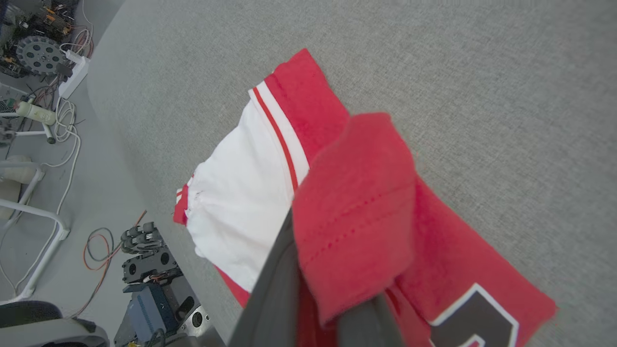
Give the 3D distance separating pixel (267, 17) and pixel (485, 18). Roughly is fine. Spell it out.
Answer:
nineteen centimetres
How far is pixel (267, 17) from where the picture was taken? Roughly is fine. Spell it out.
Answer:
twenty-four centimetres
Which of pixel (48, 174) or pixel (529, 201) is the shorter distance from the camera?
Answer:
pixel (529, 201)
Guess how far pixel (60, 271) is from the lens. Roughly is fine. Spell it out.
Answer:
one hundred twenty centimetres
Could you estimate how far pixel (485, 18) is from the camera? Roughly is fine. Spell it out.
Answer:
sixteen centimetres
Camera distance of pixel (382, 39)? Roughly is fine. Spell it out.
Answer:
eighteen centimetres
what is distance of pixel (441, 45) to the camera
Roughly is fine. Spell it out.
Answer:
seventeen centimetres
